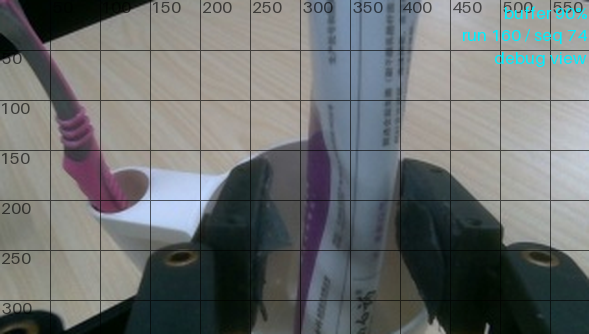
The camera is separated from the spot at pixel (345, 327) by 5.1in.
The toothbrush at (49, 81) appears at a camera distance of 3.9in.
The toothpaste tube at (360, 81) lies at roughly 3.9in from the camera.
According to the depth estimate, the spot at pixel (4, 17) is 3.4in from the camera.
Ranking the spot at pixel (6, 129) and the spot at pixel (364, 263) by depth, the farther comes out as the spot at pixel (6, 129).
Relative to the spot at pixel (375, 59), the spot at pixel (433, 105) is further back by 7.8in.
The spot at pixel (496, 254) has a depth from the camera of 2.8in.
